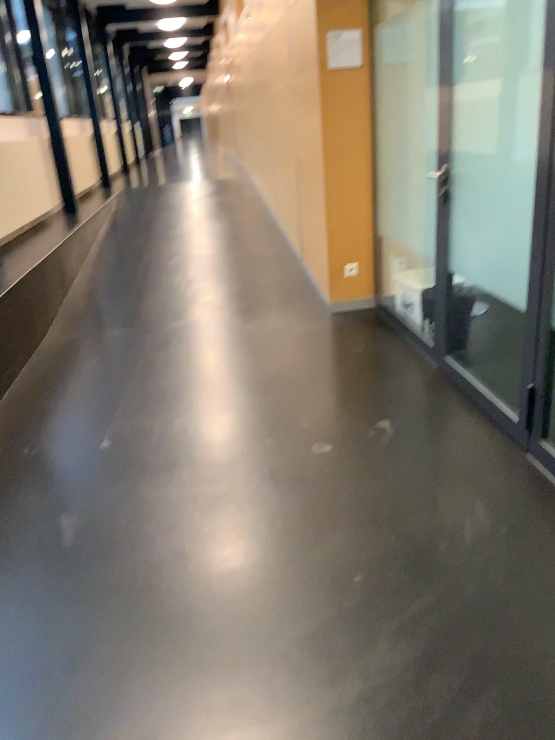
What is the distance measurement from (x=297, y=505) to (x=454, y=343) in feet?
5.49

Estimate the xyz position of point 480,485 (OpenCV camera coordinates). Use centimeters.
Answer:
(76, 46, 230)

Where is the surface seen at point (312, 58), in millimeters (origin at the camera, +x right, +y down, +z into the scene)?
(223, -1888, 3812)

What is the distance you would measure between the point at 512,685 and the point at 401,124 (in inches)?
132

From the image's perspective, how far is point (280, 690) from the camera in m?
1.52

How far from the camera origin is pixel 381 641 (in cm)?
164

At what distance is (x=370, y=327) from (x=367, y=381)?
955mm

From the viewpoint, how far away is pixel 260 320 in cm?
440

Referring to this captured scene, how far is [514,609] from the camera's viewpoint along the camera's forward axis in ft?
5.65

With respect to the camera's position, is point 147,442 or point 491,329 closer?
point 147,442

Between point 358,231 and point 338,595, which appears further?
point 358,231

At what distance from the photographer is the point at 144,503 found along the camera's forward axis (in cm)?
236

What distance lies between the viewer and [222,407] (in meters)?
3.13

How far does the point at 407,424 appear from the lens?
2.81 metres

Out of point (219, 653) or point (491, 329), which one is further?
point (491, 329)

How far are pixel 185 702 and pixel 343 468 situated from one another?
118 cm

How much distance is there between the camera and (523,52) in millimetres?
2090

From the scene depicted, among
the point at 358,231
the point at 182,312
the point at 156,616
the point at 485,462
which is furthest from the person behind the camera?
the point at 182,312

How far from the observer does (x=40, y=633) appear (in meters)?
1.78

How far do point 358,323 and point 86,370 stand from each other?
1821 mm

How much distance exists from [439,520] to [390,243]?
2551 mm

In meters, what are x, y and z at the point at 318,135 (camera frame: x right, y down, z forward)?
(0.27, -1.45, 3.94)

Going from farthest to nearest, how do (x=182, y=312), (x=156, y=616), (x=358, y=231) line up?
(x=182, y=312), (x=358, y=231), (x=156, y=616)
